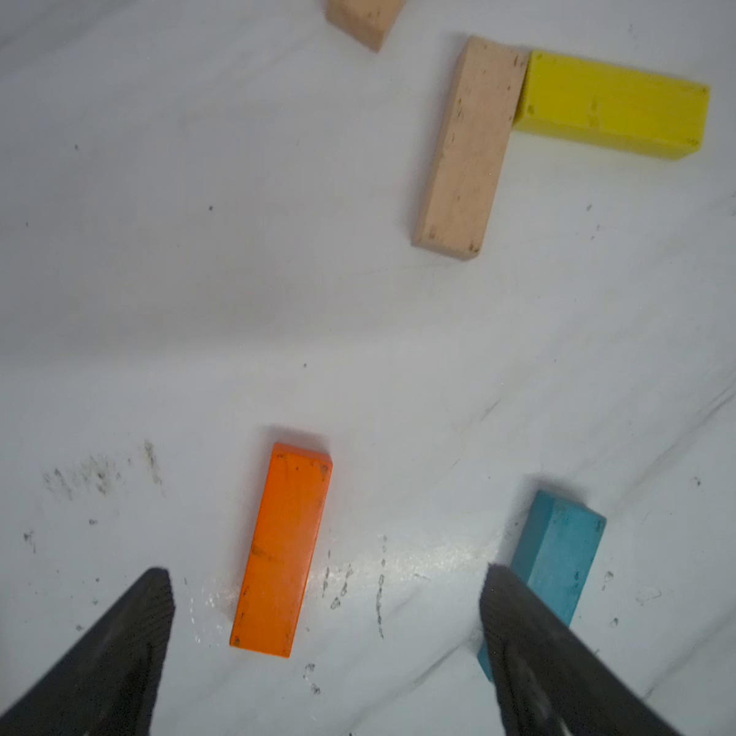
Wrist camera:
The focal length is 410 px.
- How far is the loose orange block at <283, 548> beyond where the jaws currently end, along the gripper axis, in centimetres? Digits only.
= 7.0
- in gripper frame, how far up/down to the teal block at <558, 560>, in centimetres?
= down: 8.1
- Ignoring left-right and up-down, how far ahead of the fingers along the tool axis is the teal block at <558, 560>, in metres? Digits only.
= 0.072
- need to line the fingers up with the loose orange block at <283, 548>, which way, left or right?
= left
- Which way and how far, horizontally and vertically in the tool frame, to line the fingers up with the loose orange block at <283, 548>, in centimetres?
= left: 2.0; down: 7.0
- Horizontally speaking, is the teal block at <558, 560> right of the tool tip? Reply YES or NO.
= YES
